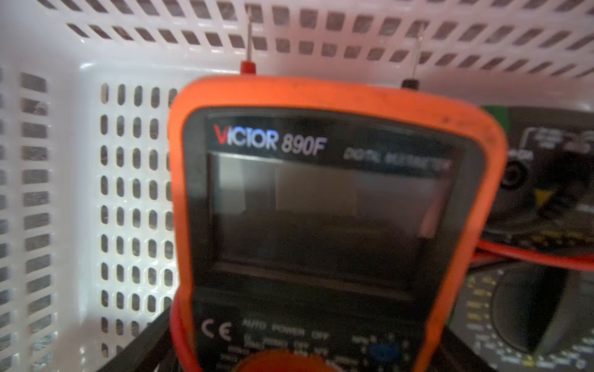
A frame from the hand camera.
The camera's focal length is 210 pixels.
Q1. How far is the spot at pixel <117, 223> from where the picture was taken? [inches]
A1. I'd say 5in.

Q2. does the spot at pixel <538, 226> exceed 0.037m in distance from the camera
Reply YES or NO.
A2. YES

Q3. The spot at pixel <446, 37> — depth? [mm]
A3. The camera is 76mm from the spot at pixel <446, 37>.

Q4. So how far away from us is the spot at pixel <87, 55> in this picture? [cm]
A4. Around 11cm.

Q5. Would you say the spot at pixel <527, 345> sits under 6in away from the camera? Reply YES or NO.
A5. YES

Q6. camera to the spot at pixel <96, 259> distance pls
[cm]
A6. Roughly 12cm from the viewpoint.

